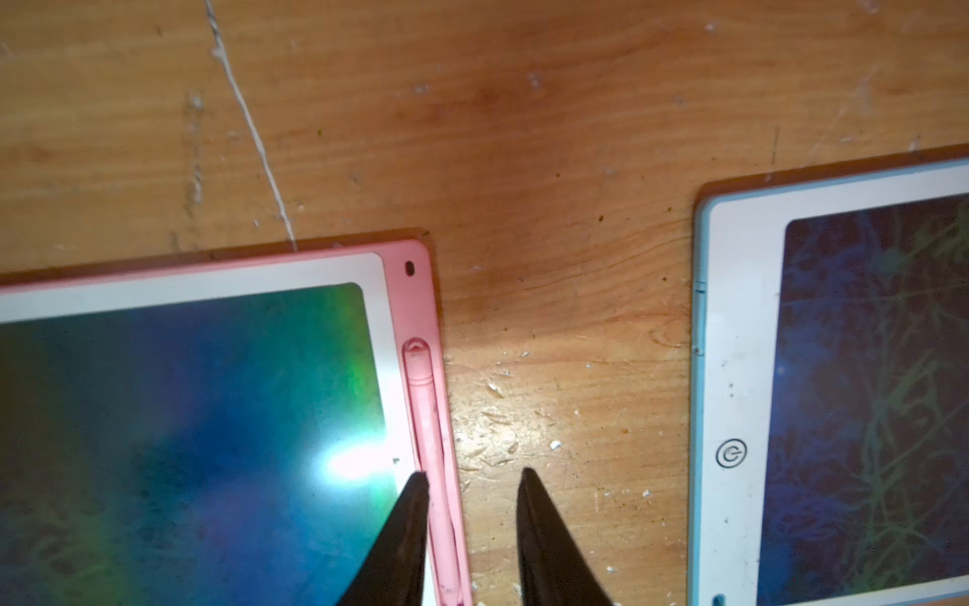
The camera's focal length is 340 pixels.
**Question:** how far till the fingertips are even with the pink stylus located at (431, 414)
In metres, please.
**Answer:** 0.038 m

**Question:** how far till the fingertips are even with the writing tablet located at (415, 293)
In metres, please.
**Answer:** 0.048 m

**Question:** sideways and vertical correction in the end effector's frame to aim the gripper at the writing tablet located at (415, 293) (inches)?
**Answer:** 0.9 in left, then 1.3 in up

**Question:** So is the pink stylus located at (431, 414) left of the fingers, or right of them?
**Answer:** left

